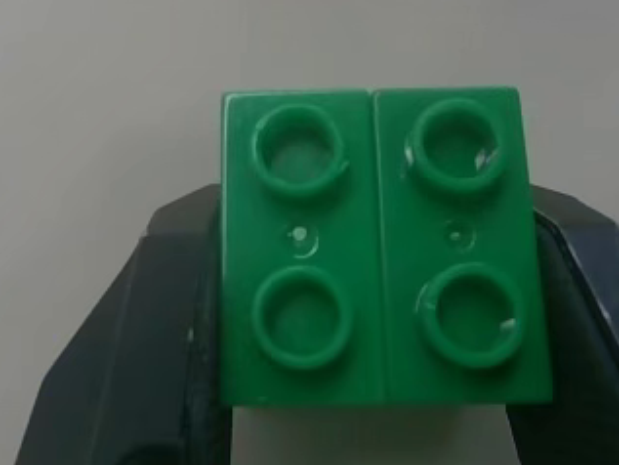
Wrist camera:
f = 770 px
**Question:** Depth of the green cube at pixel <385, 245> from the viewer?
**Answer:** 3.1 inches

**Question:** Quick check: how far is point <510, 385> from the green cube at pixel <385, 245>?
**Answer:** 0.7 inches

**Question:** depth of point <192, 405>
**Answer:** 2.6 inches

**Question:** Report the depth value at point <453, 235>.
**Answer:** 3.1 inches

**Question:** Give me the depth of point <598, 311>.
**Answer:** 2.8 inches

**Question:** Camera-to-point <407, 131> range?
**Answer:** 3.2 inches

